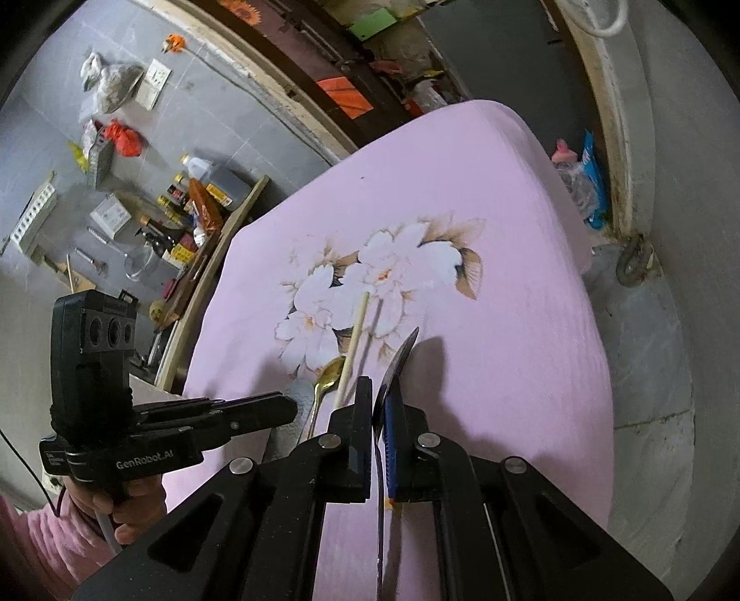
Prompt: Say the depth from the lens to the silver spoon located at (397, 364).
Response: approximately 13 centimeters

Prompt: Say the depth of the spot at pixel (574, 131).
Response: approximately 69 centimeters

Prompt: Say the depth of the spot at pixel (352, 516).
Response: approximately 11 centimeters

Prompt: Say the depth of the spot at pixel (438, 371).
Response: approximately 13 centimeters

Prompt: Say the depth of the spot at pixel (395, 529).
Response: approximately 10 centimeters

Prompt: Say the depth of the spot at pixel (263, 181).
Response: approximately 73 centimeters

